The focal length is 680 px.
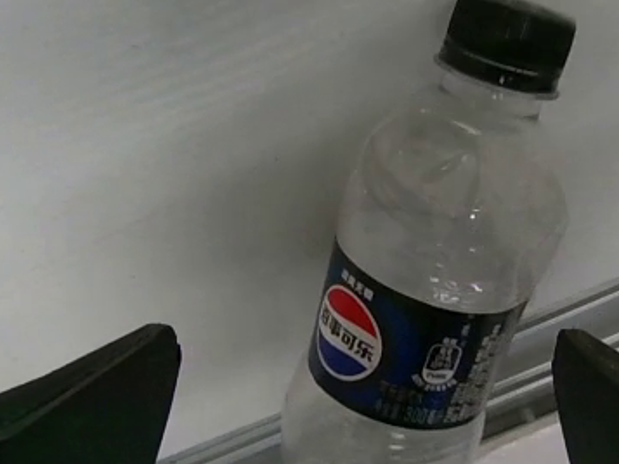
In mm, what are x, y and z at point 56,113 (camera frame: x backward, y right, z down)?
(-197, -69, -32)

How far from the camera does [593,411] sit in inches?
4.46

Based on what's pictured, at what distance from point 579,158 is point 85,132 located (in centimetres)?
14.7

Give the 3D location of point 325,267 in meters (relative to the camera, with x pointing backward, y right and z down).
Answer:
(-0.224, 0.006, 0.012)

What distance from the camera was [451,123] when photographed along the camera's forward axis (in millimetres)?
168

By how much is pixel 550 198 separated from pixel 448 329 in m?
0.04

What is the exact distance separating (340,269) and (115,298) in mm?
85

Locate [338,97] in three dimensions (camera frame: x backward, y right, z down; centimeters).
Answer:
(-19.5, 0.9, -3.8)

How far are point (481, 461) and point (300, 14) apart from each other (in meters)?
0.19

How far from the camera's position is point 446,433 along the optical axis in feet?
0.61

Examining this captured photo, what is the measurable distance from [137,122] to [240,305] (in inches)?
2.72

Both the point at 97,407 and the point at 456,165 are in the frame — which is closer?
the point at 97,407

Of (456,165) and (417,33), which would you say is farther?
(417,33)

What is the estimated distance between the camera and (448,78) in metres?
0.17

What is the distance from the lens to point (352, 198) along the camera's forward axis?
17.7cm

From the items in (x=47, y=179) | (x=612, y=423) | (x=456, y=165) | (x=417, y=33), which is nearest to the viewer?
(x=612, y=423)

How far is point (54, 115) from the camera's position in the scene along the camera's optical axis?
19.7 centimetres

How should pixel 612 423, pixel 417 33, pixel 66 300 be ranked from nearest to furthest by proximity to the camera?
1. pixel 612 423
2. pixel 417 33
3. pixel 66 300

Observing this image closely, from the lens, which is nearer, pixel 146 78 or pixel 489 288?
pixel 489 288

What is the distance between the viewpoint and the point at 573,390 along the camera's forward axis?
0.13m

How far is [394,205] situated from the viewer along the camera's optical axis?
0.17 meters

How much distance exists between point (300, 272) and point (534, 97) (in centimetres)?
9.8

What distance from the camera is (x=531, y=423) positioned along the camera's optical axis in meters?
0.27
